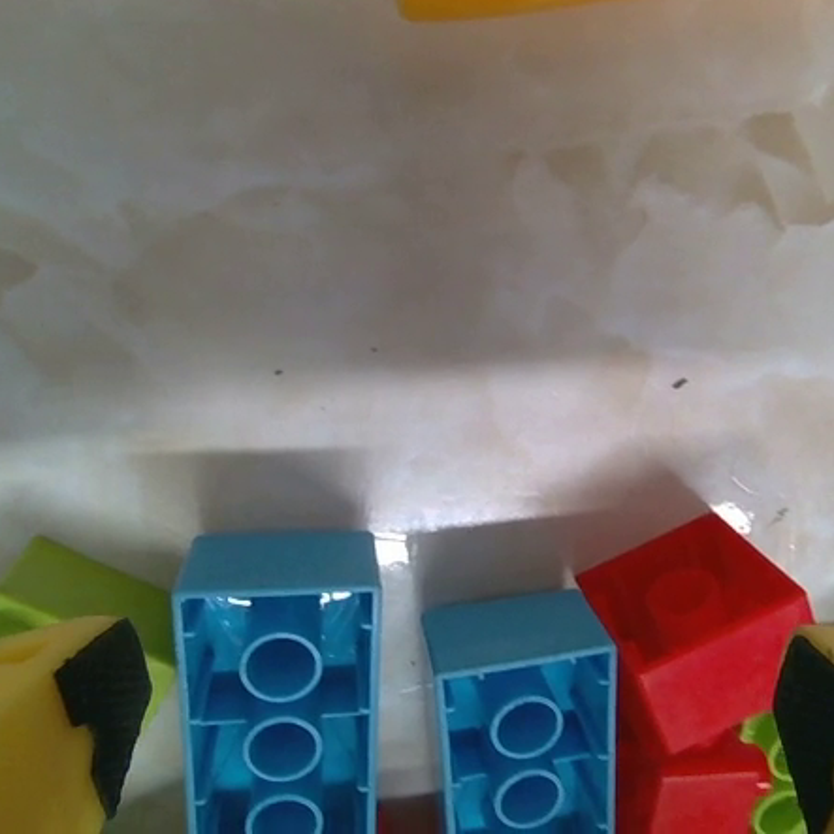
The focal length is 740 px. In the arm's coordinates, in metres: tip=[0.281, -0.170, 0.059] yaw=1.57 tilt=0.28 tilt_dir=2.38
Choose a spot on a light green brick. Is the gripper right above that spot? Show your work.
Light green brick: at (51, 590)
Where the gripper would land: (409, 509)
Gap right in the image ≈ -0.060 m
Gap up in the image ≈ -0.006 m
Image right, in the arm's axes = (cos(yaw), sin(yaw)) = (cos(1.57), sin(1.57)) = (0.001, 1.000)
Image up, in the arm's axes = (-sin(yaw), cos(yaw)) = (-1.000, 0.001)
Move = gap right × image right + gap up × image up = -0.060 × (0.001, 1.000) + (-0.006) × (-1.000, 0.001) = (0.006, -0.060) m
New position = tip + move = (0.281, -0.170) + (0.006, -0.060) = (0.287, -0.230) m
Distance to move = √(0.006² + (-0.060)²) = 0.060 m
Lined up (within 0.02 m)? 0.060 ≥ 0.02, so no
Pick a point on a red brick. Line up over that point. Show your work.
Red brick: at (691, 627)
Where the gripper would land: (409, 509)
Gap right in the image ≈ 0.044 m
Gap up in the image ≈ -0.014 m
Image right, in the arm's axes = (cos(yaw), sin(yaw)) = (cos(1.57), sin(1.57)) = (0.001, 1.000)
Image up, in the arm's axes = (-sin(yaw), cos(yaw)) = (-1.000, 0.001)
Move = gap right × image right + gap up × image up = 0.044 × (0.001, 1.000) + (-0.014) × (-1.000, 0.001) = (0.014, 0.044) m
New position = tip + move = (0.281, -0.170) + (0.014, 0.044) = (0.295, -0.126) m
Distance to move = √(0.014² + 0.044²) = 0.046 m
Lined up to begin with (within 0.02 m)? 0.046 ≥ 0.02, so no
